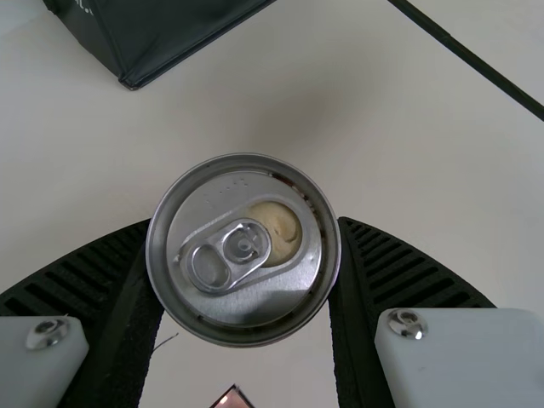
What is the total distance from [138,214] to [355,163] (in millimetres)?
191

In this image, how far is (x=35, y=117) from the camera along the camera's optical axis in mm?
280

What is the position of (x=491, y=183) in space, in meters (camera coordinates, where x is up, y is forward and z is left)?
(0.019, 0.307, -0.205)

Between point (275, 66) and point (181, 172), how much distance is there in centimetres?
13.9

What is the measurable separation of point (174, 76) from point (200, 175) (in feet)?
0.777

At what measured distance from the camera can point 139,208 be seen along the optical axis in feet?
0.878

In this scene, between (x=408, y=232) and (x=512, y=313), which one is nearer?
(x=512, y=313)

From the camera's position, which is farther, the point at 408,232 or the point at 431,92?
the point at 431,92

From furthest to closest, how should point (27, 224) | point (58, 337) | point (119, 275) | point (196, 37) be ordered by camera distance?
point (196, 37), point (27, 224), point (119, 275), point (58, 337)

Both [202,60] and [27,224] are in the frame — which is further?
[202,60]

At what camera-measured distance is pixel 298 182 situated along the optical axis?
107 millimetres

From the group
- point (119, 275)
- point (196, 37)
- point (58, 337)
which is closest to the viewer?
point (58, 337)

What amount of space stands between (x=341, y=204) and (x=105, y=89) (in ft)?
0.768

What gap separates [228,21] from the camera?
0.321 meters

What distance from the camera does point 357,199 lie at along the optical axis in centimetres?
28.9

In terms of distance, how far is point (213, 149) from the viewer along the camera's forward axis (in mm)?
289

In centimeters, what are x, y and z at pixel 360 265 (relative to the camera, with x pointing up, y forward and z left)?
(-1.8, 9.7, -2.6)

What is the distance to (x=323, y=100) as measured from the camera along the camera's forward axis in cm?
31.4

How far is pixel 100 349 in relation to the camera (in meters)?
0.073

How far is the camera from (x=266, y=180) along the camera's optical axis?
10.6 centimetres

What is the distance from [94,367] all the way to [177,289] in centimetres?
3.0

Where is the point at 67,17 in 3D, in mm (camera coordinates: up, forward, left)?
(163, 284, 178)

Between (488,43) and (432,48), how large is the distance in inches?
2.65
